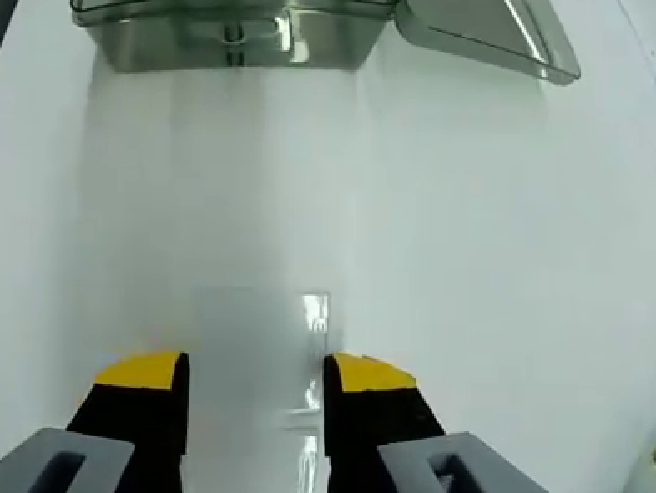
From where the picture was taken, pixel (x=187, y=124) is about 4.9 inches away.
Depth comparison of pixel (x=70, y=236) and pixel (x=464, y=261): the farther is pixel (x=464, y=261).
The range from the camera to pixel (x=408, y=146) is 5.7 inches.
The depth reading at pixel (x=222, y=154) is 5.0 inches.
